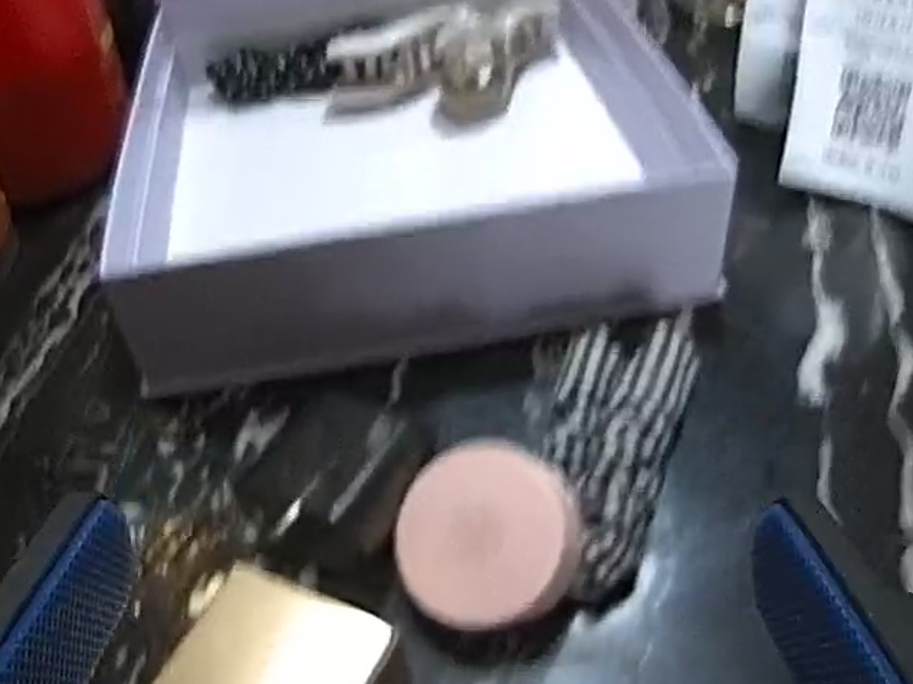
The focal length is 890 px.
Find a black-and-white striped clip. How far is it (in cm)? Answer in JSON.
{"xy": [627, 437], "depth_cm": 25.3}
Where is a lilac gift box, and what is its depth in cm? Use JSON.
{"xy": [419, 265], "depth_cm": 29.8}
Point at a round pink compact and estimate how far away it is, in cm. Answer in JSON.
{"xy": [486, 552], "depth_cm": 22.7}
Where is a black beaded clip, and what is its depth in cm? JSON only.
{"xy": [268, 74], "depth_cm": 45.2}
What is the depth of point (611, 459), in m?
0.248
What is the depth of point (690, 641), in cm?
22.9
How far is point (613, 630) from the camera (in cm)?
23.5
